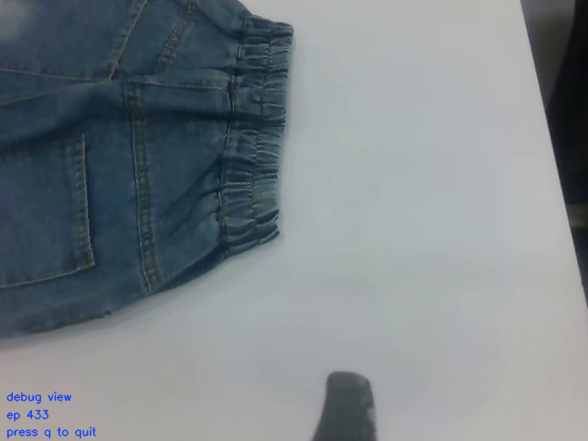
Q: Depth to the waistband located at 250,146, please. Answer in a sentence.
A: In this image, the depth of the waistband located at 250,146 is roughly 20.5 in.
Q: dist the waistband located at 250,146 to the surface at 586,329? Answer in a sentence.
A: The straight-line distance between the waistband located at 250,146 and the surface at 586,329 is 10.4 in.
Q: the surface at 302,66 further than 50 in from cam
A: Nope.
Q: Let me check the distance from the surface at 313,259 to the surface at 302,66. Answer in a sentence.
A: From the surface at 313,259 to the surface at 302,66 it is 7.5 in.
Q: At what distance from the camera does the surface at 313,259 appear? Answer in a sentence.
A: The photo places the surface at 313,259 at a depth of 18.9 in.
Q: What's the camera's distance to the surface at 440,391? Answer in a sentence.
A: The estimated depth of the surface at 440,391 from the camera is 16.9 in.
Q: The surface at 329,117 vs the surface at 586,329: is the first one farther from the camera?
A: Yep.
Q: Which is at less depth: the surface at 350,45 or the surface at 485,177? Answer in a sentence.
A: In the comparison between the surface at 350,45 and the surface at 485,177, the closer to the camera is the surface at 485,177.
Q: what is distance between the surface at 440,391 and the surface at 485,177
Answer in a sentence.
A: distance from the surface at 440,391 to the surface at 485,177 is roughly 6.9 in
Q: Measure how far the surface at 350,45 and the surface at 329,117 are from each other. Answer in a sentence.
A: The 3D distance between the surface at 350,45 and the surface at 329,117 comes to 3.4 in.
